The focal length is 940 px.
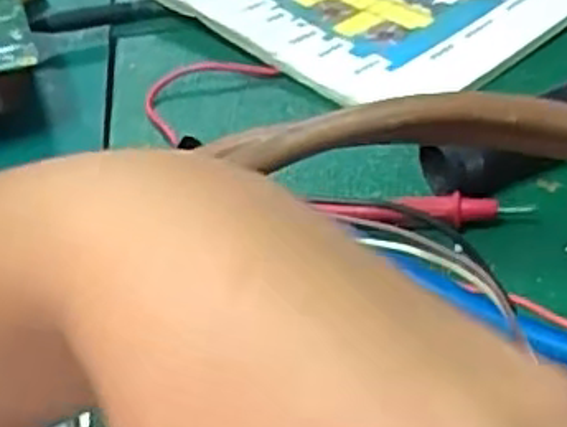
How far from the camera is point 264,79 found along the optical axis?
1.647 feet

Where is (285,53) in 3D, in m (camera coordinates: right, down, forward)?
(0.001, -0.082, 0.491)

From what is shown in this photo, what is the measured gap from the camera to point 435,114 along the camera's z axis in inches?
11.89

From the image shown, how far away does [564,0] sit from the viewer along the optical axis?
54.0 cm

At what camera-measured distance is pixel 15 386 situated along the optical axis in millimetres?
225

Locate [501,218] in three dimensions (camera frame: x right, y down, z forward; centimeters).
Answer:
(8.8, 0.2, 37.8)

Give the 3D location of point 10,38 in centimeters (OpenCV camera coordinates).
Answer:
(-13.3, -8.5, 46.9)

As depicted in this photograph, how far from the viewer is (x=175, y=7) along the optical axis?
552 millimetres

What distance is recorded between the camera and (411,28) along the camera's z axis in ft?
1.660

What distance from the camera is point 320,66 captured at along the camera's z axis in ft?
1.615

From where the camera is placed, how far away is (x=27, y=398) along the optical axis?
9.04 inches

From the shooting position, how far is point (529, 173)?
0.401 meters

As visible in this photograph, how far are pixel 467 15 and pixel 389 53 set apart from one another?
49mm
